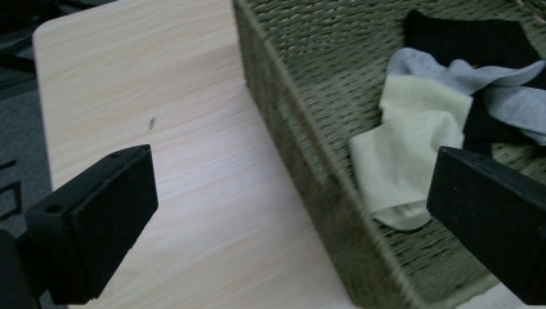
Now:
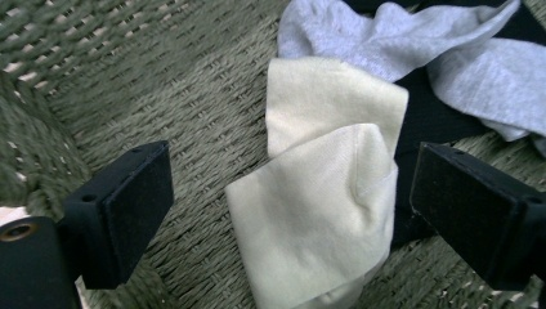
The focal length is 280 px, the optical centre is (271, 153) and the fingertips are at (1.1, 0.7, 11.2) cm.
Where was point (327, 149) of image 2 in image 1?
[420, 121]
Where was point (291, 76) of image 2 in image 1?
[400, 83]
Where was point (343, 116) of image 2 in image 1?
[429, 108]
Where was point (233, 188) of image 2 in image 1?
[355, 139]
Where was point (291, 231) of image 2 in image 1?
[392, 163]
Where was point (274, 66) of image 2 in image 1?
[390, 77]
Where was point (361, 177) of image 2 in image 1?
[439, 138]
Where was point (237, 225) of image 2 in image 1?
[355, 159]
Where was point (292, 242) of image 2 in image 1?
[392, 170]
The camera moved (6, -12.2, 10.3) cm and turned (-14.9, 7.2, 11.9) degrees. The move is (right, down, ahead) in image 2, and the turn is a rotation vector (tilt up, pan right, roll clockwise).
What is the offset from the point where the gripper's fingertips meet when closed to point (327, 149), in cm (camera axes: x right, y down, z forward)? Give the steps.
In image 1: (420, 121)
Lens distortion: small
With the camera's turn undone = (420, 121) rotated by (14.9, -7.2, -11.9) degrees = (370, 20)
Parallax in y = 20 − 149 = -129 px
Pixels from centre = 20 − 153 = -133 px
Depth = (focal length × move down − pixels from centre × move ahead) ÷ parallax = (280 × (-12.2) − (-133) × 10.3) ÷ (-129) = (-3416 − (-1369.9)) ÷ (-129) = -2046.1 ÷ (-129) = 15.9 cm
Right of the camera = (x − centre x) × depth ÷ focal length = (327 − 271) × 15.9 ÷ 280 = 3.2 cm
Down from the camera = (y − centre y) × depth ÷ focal length = (149 − 153) × 15.9 ÷ 280 = -0.2 cm
Offset = (right, down, depth) − fingertips = (3.2, -0.2, 15.9) − (1.1, 0.7, 11.2) = (2.1, -0.9, 4.7) cm
Would closing now pinch that exact spot? no
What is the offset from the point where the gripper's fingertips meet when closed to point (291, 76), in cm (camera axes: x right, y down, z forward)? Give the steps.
In image 1: (400, 83)
Lens distortion: small
With the camera's turn undone = (400, 83) rotated by (14.9, -7.2, -11.9) degrees = (346, -20)
Parallax in y = -20 − 76 = -96 px
Pixels from centre = -20 − 153 = -173 px
Depth = (focal length × move down − pixels from centre × move ahead) ÷ parallax = (280 × (-12.2) − (-173) × 10.3) ÷ (-96) = (-3416 − (-1781.9)) ÷ (-96) = -1634.1 ÷ (-96) = 17.0 cm
Right of the camera = (x − centre x) × depth ÷ focal length = (291 − 271) × 17.0 ÷ 280 = 1.2 cm
Down from the camera = (y − centre y) × depth ÷ focal length = (76 − 153) × 17.0 ÷ 280 = -4.7 cm
Offset = (right, down, depth) − fingertips = (1.2, -4.7, 17.0) − (1.1, 0.7, 11.2) = (0.1, -5.4, 5.8) cm
Would closing now pinch that exact spot? no
